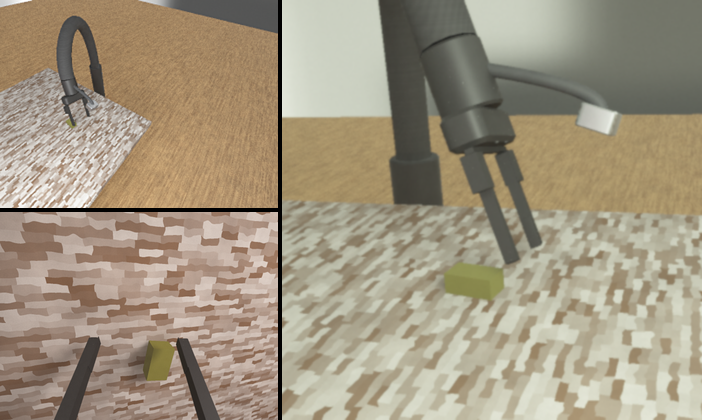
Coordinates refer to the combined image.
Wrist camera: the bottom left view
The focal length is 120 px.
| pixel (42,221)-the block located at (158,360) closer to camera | pixel (42,221) |
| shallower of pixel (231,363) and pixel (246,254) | pixel (246,254) |
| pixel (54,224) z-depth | 11.5 centimeters |
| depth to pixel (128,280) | 14.5 centimeters |
